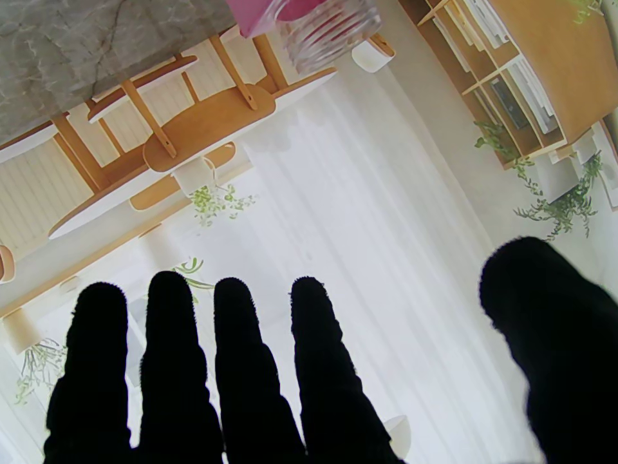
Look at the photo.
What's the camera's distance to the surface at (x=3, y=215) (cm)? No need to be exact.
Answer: Depth: 40 cm.
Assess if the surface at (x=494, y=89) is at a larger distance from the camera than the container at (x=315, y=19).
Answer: Yes
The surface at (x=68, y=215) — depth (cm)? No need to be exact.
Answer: 41 cm or so.
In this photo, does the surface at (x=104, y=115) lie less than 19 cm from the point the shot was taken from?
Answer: No
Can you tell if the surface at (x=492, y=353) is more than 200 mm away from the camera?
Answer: Yes
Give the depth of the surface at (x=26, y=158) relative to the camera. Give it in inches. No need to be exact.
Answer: Around 16 in.
